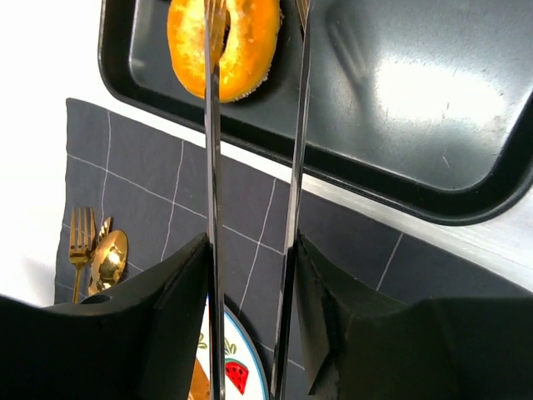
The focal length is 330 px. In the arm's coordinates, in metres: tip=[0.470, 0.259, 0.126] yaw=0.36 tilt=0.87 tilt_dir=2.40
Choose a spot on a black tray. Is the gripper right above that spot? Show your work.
Black tray: pixel (465, 208)
Where the gripper would land: (325, 211)
Error right in the image ≈ 0.087 m
Error up in the image ≈ 0.011 m
Image right, in the arm's axes = (cos(yaw), sin(yaw)) = (cos(0.36), sin(0.36)) = (0.936, 0.352)
Image up, in the arm's axes = (-sin(yaw), cos(yaw)) = (-0.352, 0.936)
Move = error right × image right + error up × image up = 0.087 × (0.936, 0.352) + 0.011 × (-0.352, 0.936) = (0.078, 0.041) m
Goal = tip + move = (0.470, 0.259) + (0.078, 0.041) = (0.548, 0.300) m
Distance to move = √(0.078² + 0.041²) = 0.088 m
Lined up (within 0.02 m)? 0.088 ≥ 0.02, so no
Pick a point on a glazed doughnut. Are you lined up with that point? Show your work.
Glazed doughnut: pixel (241, 37)
Where the gripper would land: (325, 211)
Error right in the image ≈ -0.045 m
Error up in the image ≈ 0.115 m
Image right, in the arm's axes = (cos(yaw), sin(yaw)) = (cos(0.36), sin(0.36)) = (0.936, 0.352)
Image up, in the arm's axes = (-sin(yaw), cos(yaw)) = (-0.352, 0.936)
Move = error right × image right + error up × image up = -0.045 × (0.936, 0.352) + 0.115 × (-0.352, 0.936) = (-0.083, 0.092) m
Goal = tip + move = (0.470, 0.259) + (-0.083, 0.092) = (0.387, 0.351) m
Distance to move = √((-0.083)² + 0.092²) = 0.124 m
Lined up (within 0.02 m)? 0.124 ≥ 0.02, so no
